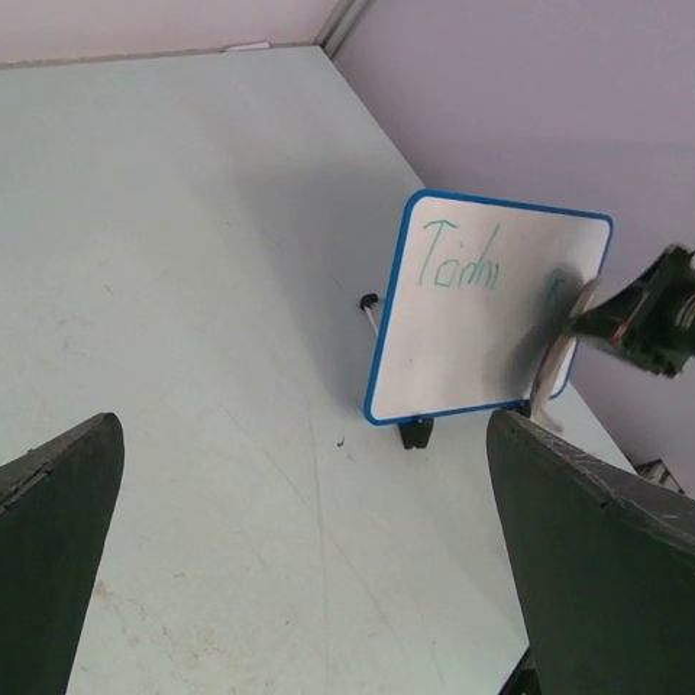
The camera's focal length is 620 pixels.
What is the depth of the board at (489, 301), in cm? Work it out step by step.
Real size ≈ 20.9 cm
Edges: (475, 411), (504, 200)
Apparent size = √((504 - 475)² + (411 - 200)²) = 213 px
Distance = focal length × real size / apparent size = 620 × 20.9 / 213 = 60.8 cm
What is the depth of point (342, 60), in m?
0.896
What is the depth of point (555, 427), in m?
0.727
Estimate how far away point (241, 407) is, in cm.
52.7
